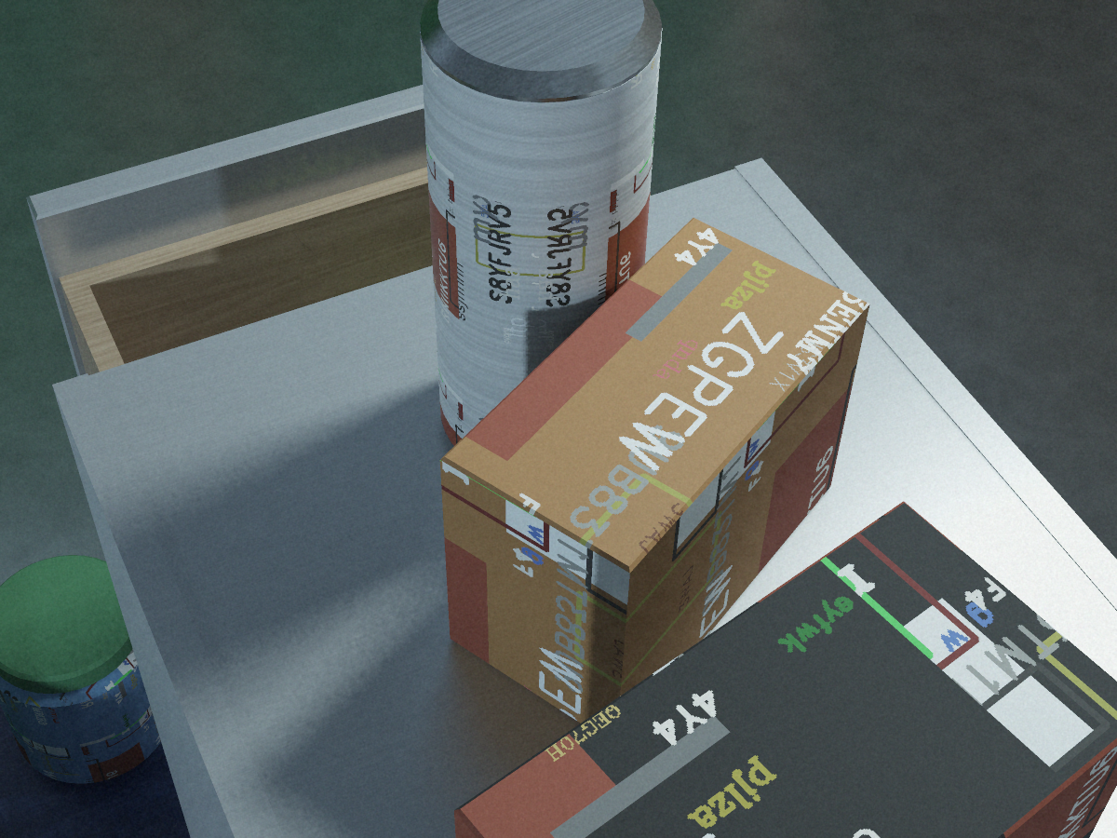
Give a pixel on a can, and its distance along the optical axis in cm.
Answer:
(531,179), 36.8 cm

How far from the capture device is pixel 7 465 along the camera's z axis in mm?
2257

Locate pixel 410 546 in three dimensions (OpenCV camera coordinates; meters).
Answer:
(-0.038, 0.033, 0.437)

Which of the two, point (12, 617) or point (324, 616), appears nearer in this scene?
point (324, 616)

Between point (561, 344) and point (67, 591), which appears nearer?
point (561, 344)

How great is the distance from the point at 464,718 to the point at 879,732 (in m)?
0.12

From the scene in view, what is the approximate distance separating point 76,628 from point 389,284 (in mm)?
437

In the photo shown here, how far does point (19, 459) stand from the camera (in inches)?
89.14

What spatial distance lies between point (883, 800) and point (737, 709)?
0.03 metres

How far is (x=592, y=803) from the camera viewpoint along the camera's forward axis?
0.30 m

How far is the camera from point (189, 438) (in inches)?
18.11

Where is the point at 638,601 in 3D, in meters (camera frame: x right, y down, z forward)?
(0.017, 0.039, 0.360)

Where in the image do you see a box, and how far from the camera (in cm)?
(647, 468), 36.4 cm

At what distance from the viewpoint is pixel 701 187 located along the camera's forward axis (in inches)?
20.97

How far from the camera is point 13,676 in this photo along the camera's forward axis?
2.777 ft

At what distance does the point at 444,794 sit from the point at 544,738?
2.7 cm

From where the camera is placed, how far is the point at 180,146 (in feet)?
8.87

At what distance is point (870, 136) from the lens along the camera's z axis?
2.75m

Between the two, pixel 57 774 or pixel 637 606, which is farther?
pixel 57 774
